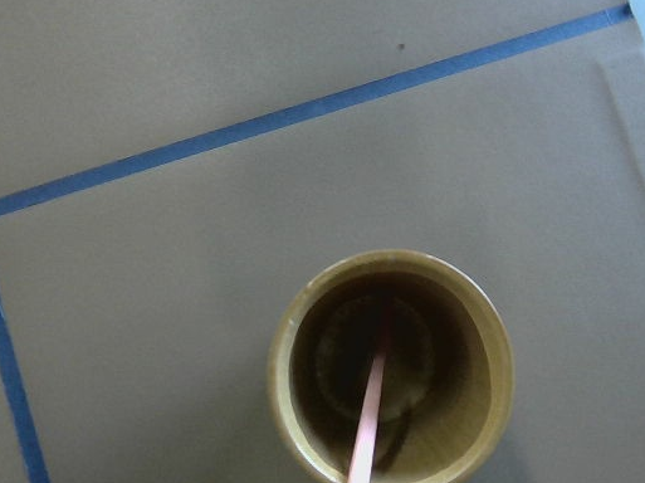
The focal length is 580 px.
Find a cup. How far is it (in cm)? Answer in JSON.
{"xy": [439, 350], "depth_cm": 29.3}
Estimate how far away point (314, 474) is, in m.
0.186
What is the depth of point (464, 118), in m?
0.336
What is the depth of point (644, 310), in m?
0.326
